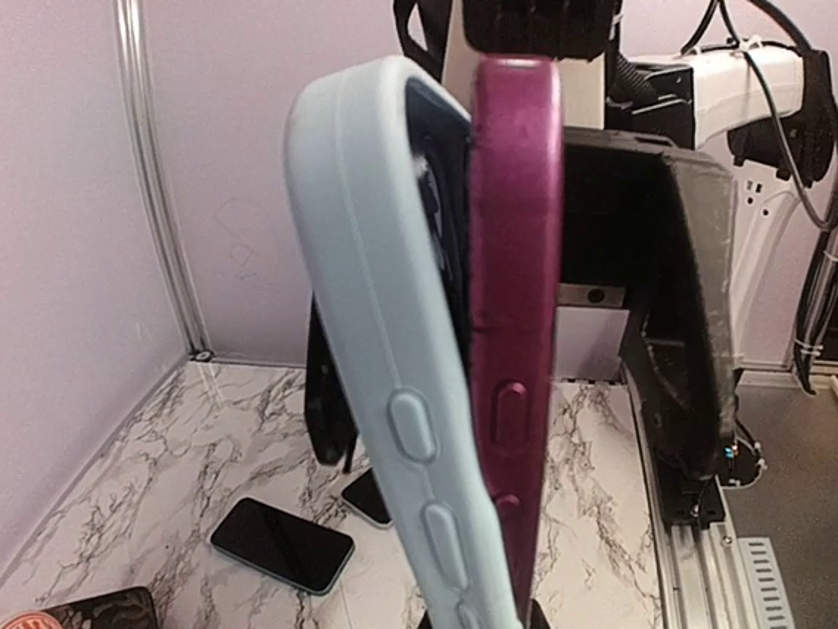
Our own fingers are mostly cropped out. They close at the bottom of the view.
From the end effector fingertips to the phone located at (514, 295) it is 7.5 centimetres.
